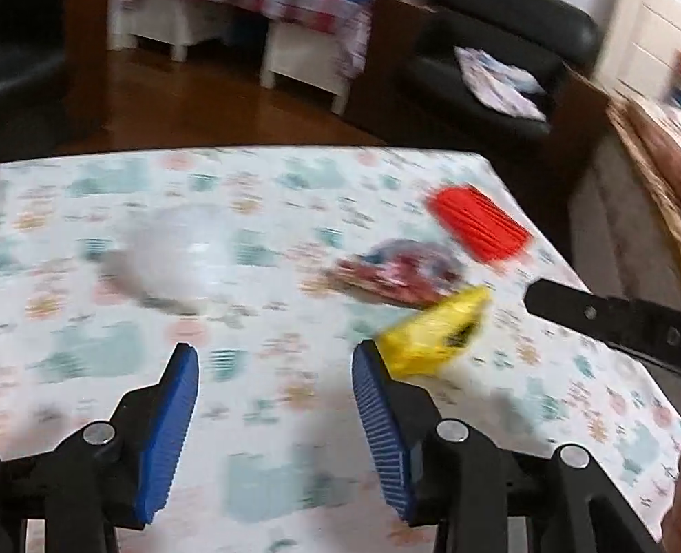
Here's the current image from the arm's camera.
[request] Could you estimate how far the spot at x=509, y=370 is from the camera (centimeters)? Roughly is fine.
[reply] 28 centimeters.
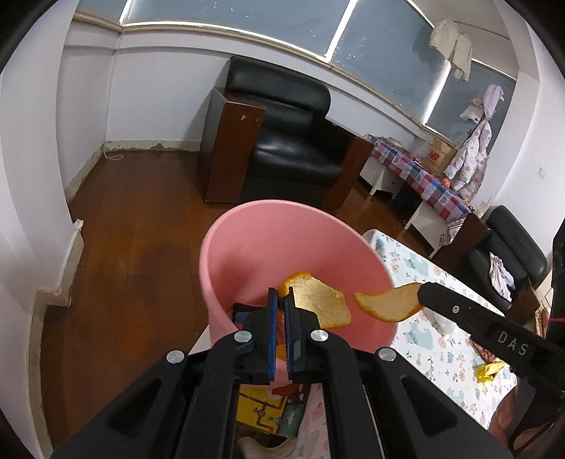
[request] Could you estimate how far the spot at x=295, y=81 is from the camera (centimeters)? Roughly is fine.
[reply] 125 centimeters.
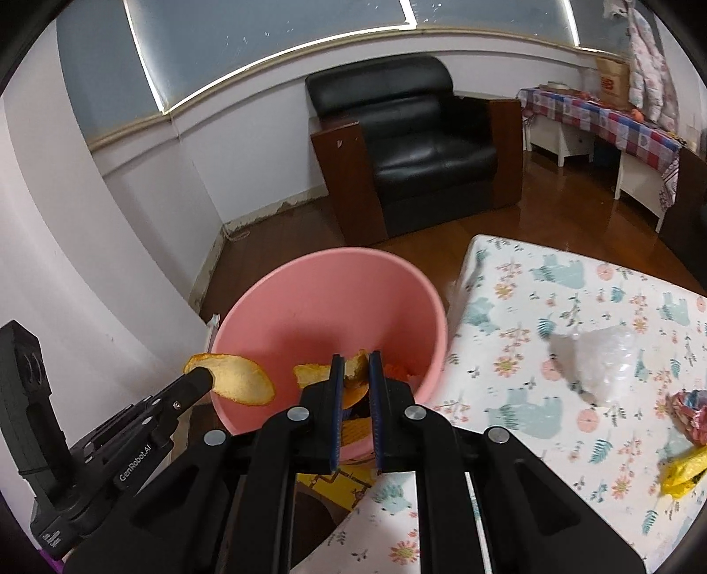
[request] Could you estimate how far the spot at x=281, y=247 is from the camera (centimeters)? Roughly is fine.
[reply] 142 centimeters.
